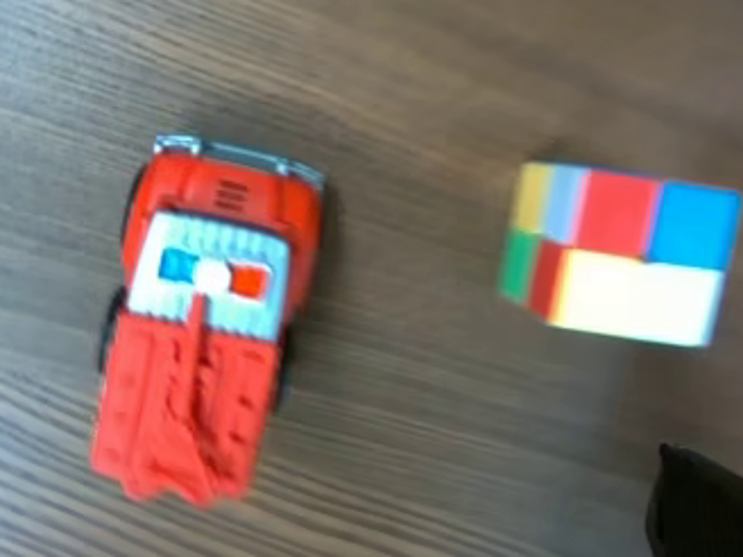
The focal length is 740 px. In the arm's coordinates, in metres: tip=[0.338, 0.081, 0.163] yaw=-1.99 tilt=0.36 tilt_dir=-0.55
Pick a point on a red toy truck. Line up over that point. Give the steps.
Red toy truck: pixel (223, 213)
Spot straight below the gripper: (279, 311)
Offset right in the picture: about -0.016 m
Offset up in the picture: about 0.024 m
Picture right, in the arm's axes = (cos(yaw), sin(yaw)) = (cos(-1.99), sin(-1.99)) = (-0.407, -0.913)
Picture up, in the arm's axes = (-sin(yaw), cos(yaw)) = (0.913, -0.407)
Move = offset right * picture right + offset up * picture up = -0.016 * (-0.407, -0.913) + 0.024 * (0.913, -0.407) = (0.028, 0.005) m
New position = tip + move = (0.338, 0.081) + (0.028, 0.005) = (0.366, 0.086) m
Length of the move = sqrt(0.028^2 + 0.005^2) = 0.028 m
Lined up before moving (within 0.02 m)? 0.028 >= 0.02, so no
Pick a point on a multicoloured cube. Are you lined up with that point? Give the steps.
Multicoloured cube: pixel (621, 236)
Spot straight below the gripper: (279, 311)
Offset right in the picture: about 0.101 m
Offset up in the picture: about 0.019 m
Picture right, in the arm's axes = (cos(yaw), sin(yaw)) = (cos(-1.99), sin(-1.99)) = (-0.407, -0.913)
Picture up, in the arm's axes = (-sin(yaw), cos(yaw)) = (0.913, -0.407)
Move = offset right * picture right + offset up * picture up = 0.101 * (-0.407, -0.913) + 0.019 * (0.913, -0.407) = (-0.024, -0.100) m
New position = tip + move = (0.338, 0.081) + (-0.024, -0.100) = (0.314, -0.019) m
Length of the move = sqrt((-0.024)^2 + (-0.100)^2) = 0.103 m
Lined up (within 0.02 m)? 0.103 >= 0.02, so no
